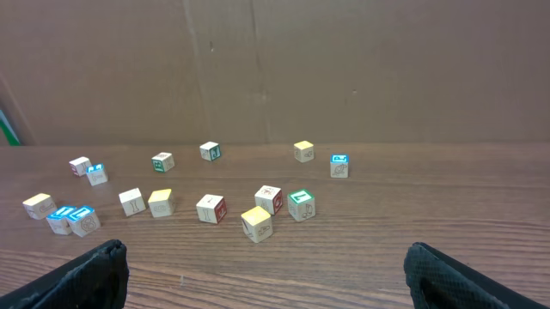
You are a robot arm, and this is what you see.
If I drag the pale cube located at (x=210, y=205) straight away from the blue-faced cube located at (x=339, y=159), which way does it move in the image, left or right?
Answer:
left
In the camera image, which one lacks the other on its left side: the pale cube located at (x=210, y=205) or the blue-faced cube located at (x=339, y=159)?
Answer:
the pale cube
